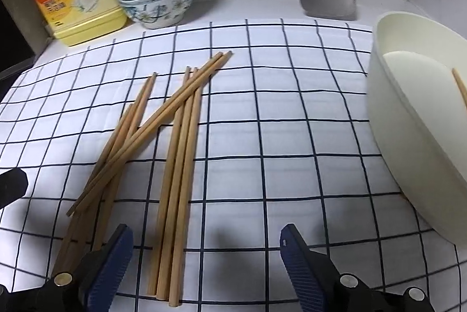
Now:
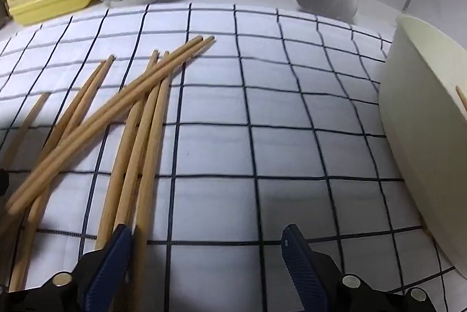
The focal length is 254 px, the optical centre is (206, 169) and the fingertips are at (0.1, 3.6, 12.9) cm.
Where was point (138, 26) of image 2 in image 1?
[171, 46]
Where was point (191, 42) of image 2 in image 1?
[214, 58]
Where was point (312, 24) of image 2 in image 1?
[313, 28]
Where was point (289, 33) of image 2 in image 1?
[292, 40]
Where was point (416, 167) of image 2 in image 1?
[391, 146]
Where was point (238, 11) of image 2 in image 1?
[250, 25]
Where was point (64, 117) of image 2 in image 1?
[125, 123]
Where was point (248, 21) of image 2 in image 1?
[258, 33]
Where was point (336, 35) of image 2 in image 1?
[334, 35]
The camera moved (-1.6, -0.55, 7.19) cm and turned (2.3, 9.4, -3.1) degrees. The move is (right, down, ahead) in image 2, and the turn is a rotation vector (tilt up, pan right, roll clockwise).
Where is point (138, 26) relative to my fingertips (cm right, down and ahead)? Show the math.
Same point in image 1: (171, 46)
Lens distortion: too large to triangulate
Depth by eye ≈ 22.3 cm
Right of the camera ≈ -7.0 cm
Down from the camera ≈ -14.7 cm
Offset = (right, down, depth) − fingertips = (-7.0, -14.7, 22.3) − (0.1, 3.6, 12.9) = (-7.1, -18.3, 9.4) cm
If I closed now, would that point be between the fingertips? no
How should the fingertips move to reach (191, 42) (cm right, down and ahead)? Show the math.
Same point in image 1: (214, 58)
Lens distortion: too large to triangulate
Depth by eye ≈ 20.6 cm
Right of the camera ≈ -1.4 cm
Down from the camera ≈ -11.4 cm
Offset = (right, down, depth) − fingertips = (-1.4, -11.4, 20.6) − (0.1, 3.6, 12.9) = (-1.5, -15.0, 7.7) cm
If I closed now, would that point be between the fingertips? no
